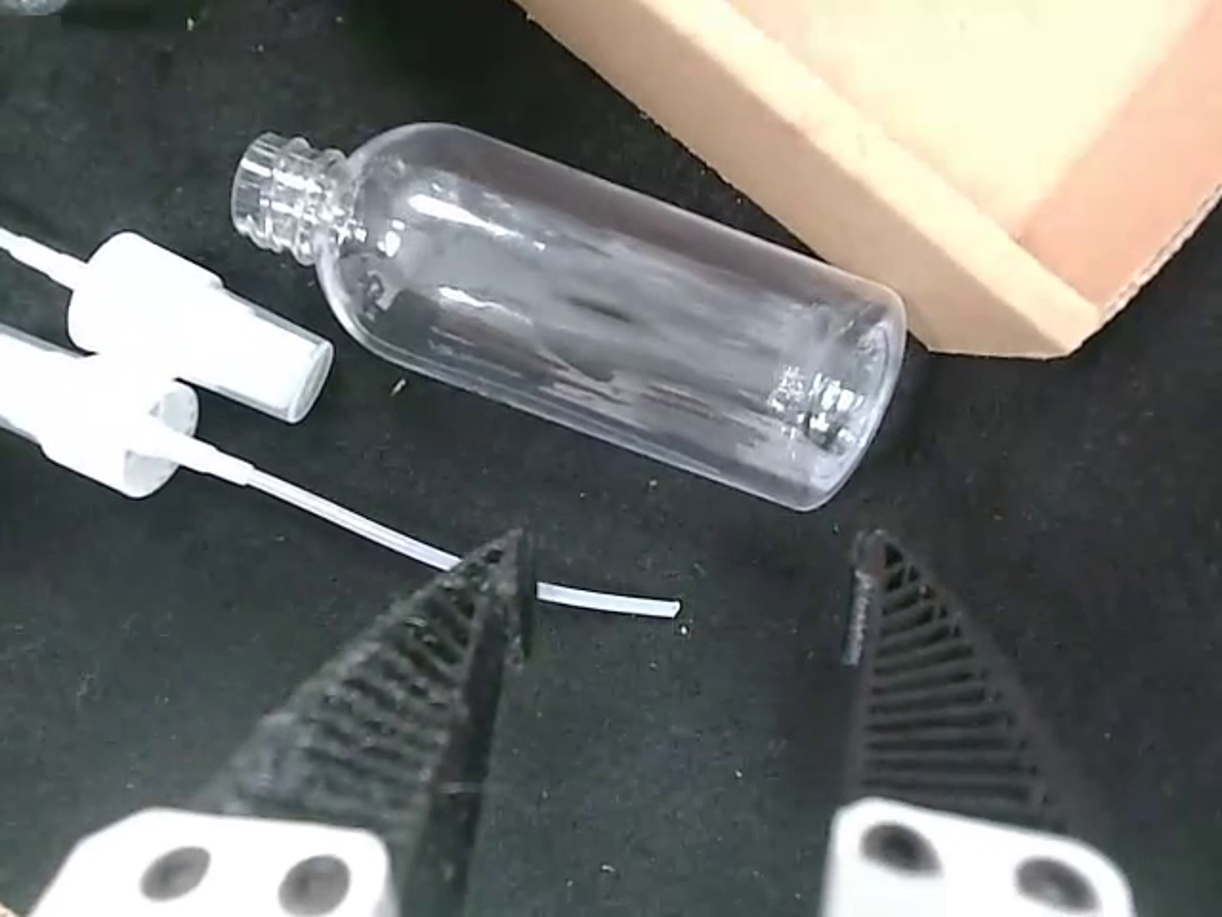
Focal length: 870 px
Q: For a two-finger grasp, how wide is the topless bottle at pixel (594, 308)? [cm]
A: 4.1 cm
Q: how big is the topless bottle at pixel (594, 308) lengthwise
[cm]
A: 11.3 cm
Q: Tell me how far into the scene the topless bottle at pixel (594, 308) sits, measured from the camera. [cm]
A: 13.7 cm
